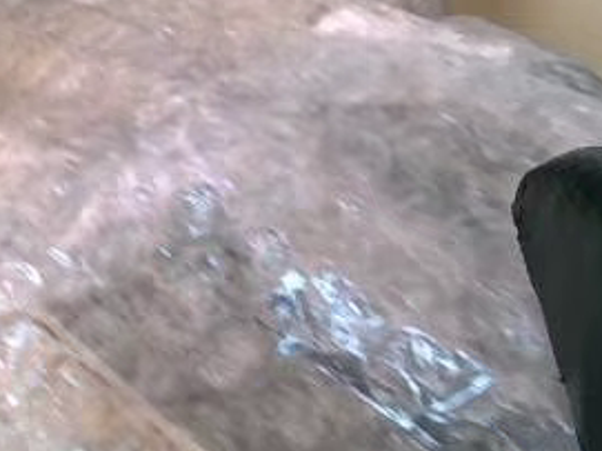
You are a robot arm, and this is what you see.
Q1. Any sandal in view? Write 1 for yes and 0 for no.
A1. 0

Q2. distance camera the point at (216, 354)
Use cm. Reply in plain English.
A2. The distance between the lens and the point at (216, 354) is 12.3 cm.

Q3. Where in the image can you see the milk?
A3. I don't see any milk in this image.

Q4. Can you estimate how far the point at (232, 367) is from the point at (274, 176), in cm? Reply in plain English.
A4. The distance separating the point at (274, 176) and the point at (232, 367) is roughly 2.9 cm.

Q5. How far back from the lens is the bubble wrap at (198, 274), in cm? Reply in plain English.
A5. The camera is separated from the bubble wrap at (198, 274) by 12.9 cm.

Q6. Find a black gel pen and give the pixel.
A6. There isn't a black gel pen in this view.

